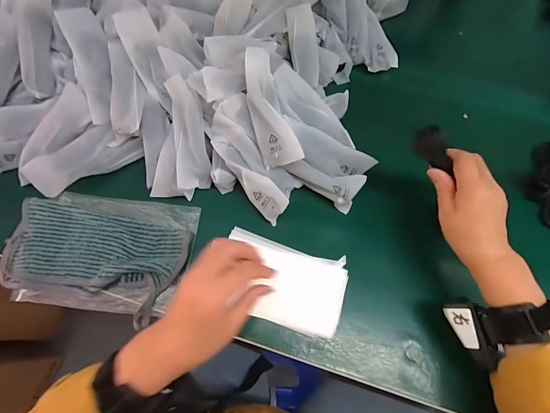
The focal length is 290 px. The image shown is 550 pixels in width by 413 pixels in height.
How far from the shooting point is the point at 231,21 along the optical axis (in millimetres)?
417

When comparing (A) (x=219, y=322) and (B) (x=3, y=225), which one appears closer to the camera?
(A) (x=219, y=322)

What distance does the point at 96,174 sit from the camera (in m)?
0.42

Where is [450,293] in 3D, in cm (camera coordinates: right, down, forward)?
(25.4, 12.6, 42.7)

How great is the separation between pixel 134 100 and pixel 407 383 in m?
0.49

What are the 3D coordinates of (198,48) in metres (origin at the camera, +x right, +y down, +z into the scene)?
(-0.110, -0.225, 0.421)

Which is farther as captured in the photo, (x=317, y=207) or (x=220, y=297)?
(x=317, y=207)

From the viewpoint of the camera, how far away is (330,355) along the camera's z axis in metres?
0.35

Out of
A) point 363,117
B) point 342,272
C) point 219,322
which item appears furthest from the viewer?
point 363,117

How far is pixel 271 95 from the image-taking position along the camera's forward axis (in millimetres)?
394

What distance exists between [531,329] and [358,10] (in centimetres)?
53.1

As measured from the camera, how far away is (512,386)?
0.28m

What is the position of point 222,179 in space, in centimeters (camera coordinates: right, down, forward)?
(-7.3, -3.8, 41.0)

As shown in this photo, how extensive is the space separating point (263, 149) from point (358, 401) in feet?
1.32

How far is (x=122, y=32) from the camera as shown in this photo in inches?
15.25

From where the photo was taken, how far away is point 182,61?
40.8 centimetres

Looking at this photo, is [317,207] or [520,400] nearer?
[520,400]

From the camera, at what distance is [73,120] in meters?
0.41

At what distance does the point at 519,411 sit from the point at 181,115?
49.4 centimetres

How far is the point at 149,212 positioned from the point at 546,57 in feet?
2.45

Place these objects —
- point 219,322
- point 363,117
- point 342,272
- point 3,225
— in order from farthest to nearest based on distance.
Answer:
point 363,117 > point 3,225 > point 342,272 > point 219,322

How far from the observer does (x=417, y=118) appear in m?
0.54

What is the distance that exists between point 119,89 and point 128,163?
10.3 cm
